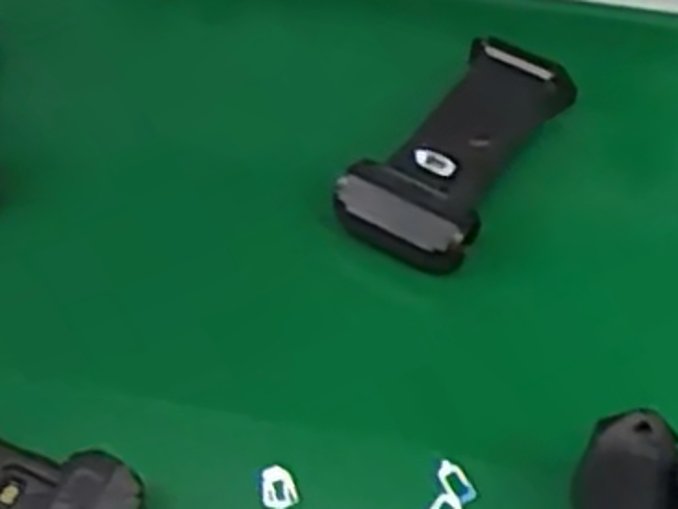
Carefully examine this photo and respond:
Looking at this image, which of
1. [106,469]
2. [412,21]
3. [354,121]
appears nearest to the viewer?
[106,469]

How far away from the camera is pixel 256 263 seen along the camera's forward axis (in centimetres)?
111.4

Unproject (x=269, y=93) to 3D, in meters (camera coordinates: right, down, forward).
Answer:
(-0.056, -0.128, 0.960)

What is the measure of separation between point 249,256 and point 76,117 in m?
0.204

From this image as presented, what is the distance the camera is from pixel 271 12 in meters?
0.879

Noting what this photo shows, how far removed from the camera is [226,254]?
1.118 meters

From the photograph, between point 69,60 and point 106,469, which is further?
point 69,60

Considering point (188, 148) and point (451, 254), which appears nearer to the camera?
point (451, 254)

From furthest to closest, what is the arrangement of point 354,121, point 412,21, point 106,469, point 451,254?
point 354,121, point 412,21, point 451,254, point 106,469

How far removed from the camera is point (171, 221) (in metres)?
1.108

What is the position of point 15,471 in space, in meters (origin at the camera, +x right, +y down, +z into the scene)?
(-0.137, 0.092, 0.500)

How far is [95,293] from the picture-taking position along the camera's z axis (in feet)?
3.845

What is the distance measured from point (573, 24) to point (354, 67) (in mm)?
172

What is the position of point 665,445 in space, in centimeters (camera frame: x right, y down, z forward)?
(13.2, 7.7, 49.4)

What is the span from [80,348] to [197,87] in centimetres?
34.8

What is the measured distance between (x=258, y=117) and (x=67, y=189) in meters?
0.206

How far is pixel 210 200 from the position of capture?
1.085 metres

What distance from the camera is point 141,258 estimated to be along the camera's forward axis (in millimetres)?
1161

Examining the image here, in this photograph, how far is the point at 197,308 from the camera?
49.75 inches

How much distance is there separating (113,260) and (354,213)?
56.2 centimetres

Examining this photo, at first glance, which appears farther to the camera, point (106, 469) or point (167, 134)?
point (167, 134)

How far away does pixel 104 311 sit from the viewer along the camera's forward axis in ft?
3.870

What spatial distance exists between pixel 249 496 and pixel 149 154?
56.8 cm
